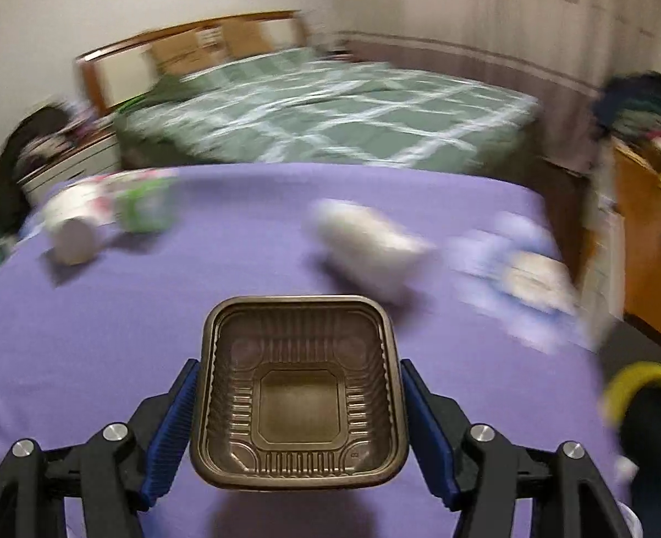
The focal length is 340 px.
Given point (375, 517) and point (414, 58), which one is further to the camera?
point (414, 58)

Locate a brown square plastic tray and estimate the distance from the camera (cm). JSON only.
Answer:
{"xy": [299, 389], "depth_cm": 11.9}

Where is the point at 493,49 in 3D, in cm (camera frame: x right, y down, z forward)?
(138.1, -178.8, 210.4)

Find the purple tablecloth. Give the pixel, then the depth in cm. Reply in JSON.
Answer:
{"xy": [136, 351], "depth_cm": 20.3}

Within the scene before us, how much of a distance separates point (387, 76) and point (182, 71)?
1.245m

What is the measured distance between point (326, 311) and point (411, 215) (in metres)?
0.199

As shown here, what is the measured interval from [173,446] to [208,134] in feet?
3.772

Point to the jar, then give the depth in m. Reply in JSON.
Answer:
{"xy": [147, 202], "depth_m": 0.276}

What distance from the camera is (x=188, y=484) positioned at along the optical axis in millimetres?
140

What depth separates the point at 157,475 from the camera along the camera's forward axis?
0.058m

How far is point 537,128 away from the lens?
4.969 feet

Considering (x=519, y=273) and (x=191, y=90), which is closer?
(x=519, y=273)

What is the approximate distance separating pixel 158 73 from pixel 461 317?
2325 millimetres

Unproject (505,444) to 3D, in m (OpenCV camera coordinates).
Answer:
(0.043, 0.041, 0.065)

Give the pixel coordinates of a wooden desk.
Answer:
(659,229)

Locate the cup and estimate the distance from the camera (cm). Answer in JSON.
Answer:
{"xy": [73, 229], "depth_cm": 24.8}

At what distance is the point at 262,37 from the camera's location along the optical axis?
6.928 feet

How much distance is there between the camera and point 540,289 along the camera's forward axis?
23.3 centimetres

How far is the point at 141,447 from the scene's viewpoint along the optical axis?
6.1 centimetres

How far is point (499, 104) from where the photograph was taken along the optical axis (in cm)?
134.0

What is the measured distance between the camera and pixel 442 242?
0.909ft

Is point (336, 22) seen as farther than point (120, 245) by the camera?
Yes
